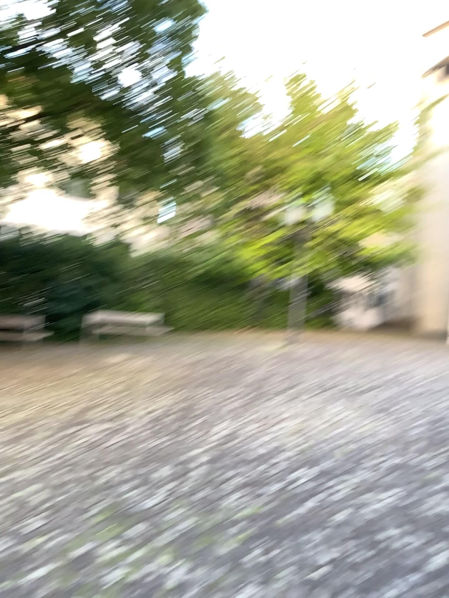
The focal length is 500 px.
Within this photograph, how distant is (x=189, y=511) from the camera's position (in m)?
2.97

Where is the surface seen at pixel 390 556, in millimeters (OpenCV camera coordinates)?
(839, 1326, 2496)

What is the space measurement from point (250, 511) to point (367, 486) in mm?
936

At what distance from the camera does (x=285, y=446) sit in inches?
168

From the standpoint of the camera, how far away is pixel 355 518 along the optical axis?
2.91 metres

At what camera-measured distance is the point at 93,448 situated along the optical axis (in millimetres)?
4133

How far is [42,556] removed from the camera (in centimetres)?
247

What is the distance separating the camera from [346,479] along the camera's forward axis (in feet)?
11.6

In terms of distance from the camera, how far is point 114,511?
2973 millimetres

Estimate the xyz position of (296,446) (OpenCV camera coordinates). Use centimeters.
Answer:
(63, 132, 427)

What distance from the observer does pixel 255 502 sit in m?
3.11

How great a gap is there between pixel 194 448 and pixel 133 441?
0.56m

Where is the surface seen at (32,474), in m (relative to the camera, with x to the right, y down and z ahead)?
(-1.37, 1.30, 3.55)

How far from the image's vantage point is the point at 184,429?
15.5ft
